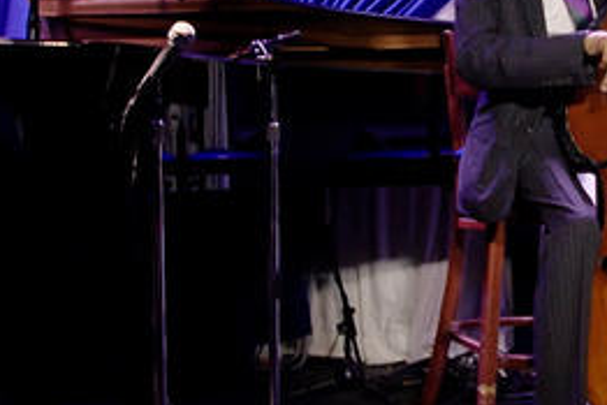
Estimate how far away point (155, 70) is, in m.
2.072
